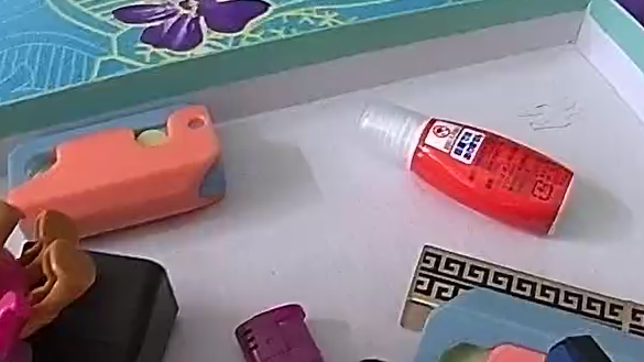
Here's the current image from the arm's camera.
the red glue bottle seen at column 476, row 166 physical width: 0.024 m.
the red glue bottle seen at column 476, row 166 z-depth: 0.206 m.
